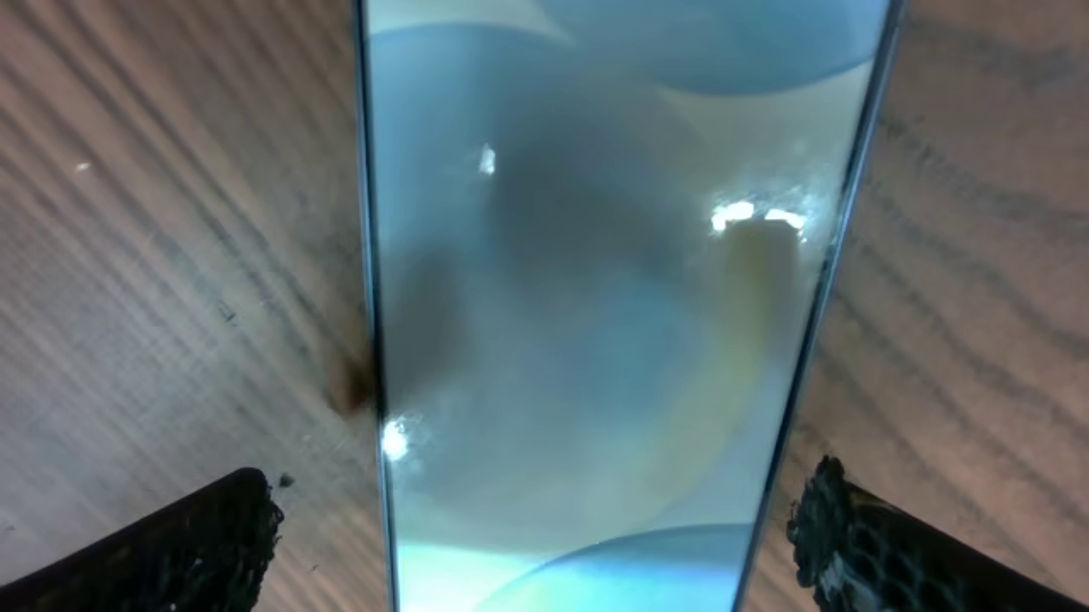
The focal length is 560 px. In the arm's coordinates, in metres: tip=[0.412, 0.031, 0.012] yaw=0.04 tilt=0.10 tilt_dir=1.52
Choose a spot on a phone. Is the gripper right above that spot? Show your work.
Phone: pixel (594, 255)
Going straight down, the gripper lands at: (540, 469)
Gap right in the picture ≈ 0.009 m
Gap up in the picture ≈ 0.041 m
Picture right, in the arm's axes = (cos(yaw), sin(yaw)) = (cos(0.04), sin(0.04)) = (0.999, 0.040)
Picture up, in the arm's axes = (-sin(yaw), cos(yaw)) = (-0.040, 0.999)
Move = gap right * picture right + gap up * picture up = 0.009 * (0.999, 0.040) + 0.041 * (-0.040, 0.999) = (0.007, 0.041) m
Goal = tip + move = (0.412, 0.031) + (0.007, 0.041) = (0.419, 0.072) m
Distance to move = sqrt(0.007^2 + 0.041^2) = 0.042 m
Lined up (within 0.02 m)? 0.042 >= 0.02, so no
